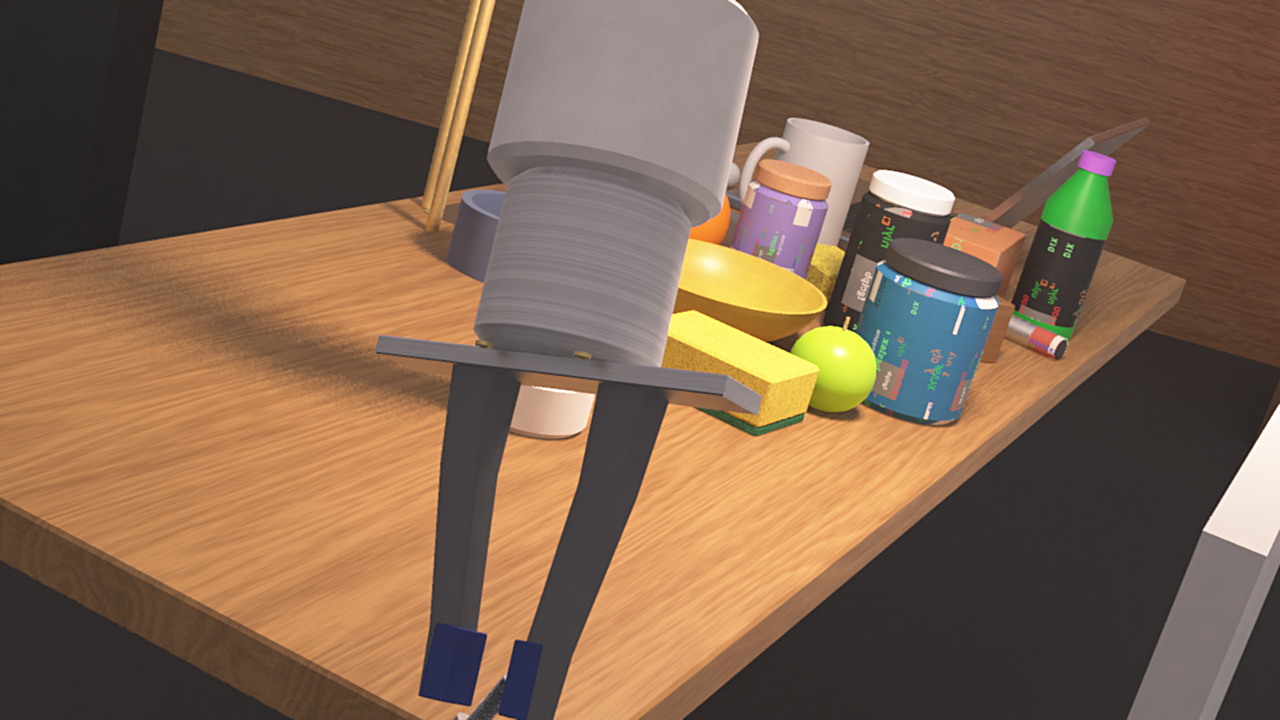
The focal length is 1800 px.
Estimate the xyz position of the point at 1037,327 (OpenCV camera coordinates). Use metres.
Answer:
(0.338, -0.028, 1.533)

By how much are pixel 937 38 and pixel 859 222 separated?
126.41 inches

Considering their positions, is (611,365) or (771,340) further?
(771,340)

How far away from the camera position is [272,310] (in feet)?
3.663

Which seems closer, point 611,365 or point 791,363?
point 611,365

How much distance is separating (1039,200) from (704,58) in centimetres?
136.5

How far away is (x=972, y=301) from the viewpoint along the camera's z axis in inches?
48.40

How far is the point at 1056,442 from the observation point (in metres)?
3.483

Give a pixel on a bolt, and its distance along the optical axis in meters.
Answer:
(487, 704), 0.510 meters

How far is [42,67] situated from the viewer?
8.332 ft

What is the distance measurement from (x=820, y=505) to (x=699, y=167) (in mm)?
562

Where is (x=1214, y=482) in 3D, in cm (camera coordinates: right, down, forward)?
(112.0, 23.9, 351.7)

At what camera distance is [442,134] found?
142.0 cm

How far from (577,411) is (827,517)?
0.157m

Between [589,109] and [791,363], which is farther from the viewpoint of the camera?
[791,363]

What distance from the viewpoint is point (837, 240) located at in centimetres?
165.1

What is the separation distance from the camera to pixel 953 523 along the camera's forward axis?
9.530ft

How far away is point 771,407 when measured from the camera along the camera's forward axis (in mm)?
1138

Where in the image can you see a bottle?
[1066, 248]
